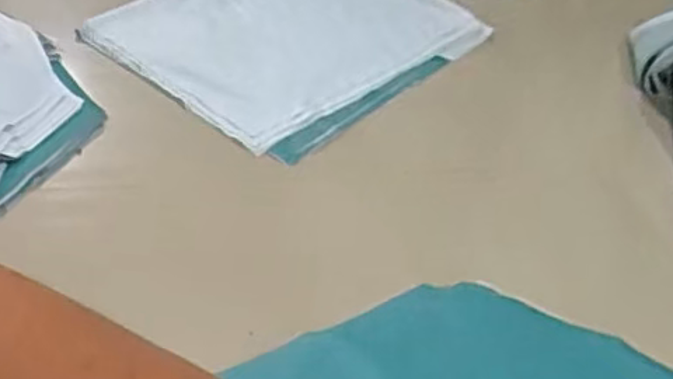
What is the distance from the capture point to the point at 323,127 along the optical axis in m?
0.79

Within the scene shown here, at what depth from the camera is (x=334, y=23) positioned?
92.6cm

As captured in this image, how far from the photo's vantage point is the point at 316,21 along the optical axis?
922 mm

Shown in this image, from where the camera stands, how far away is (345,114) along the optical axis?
2.681 feet

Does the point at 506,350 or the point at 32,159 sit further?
the point at 32,159

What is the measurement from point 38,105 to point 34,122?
23 millimetres

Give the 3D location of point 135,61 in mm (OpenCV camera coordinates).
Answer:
(-198, -127, 812)

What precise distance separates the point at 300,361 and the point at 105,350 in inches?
10.80

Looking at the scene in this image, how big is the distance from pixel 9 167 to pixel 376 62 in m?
0.40

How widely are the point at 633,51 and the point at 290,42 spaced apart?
0.40 meters

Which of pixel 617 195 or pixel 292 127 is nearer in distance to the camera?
pixel 292 127

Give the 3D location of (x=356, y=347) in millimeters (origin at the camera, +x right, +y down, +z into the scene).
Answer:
(14, 109, 579)

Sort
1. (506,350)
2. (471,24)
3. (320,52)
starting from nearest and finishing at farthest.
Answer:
(506,350) < (320,52) < (471,24)

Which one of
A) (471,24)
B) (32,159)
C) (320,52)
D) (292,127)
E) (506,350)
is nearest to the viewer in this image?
(506,350)

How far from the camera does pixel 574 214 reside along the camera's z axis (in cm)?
105.2

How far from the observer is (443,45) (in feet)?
3.07

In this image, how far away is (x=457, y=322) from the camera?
0.61 metres

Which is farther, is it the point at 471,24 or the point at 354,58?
the point at 471,24

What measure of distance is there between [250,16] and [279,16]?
0.109 feet

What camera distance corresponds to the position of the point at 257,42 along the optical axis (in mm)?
877

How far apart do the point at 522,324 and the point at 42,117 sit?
42.9cm

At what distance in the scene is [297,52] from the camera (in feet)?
2.84

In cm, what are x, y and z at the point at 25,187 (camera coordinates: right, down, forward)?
(-25.2, -0.3, 65.0)
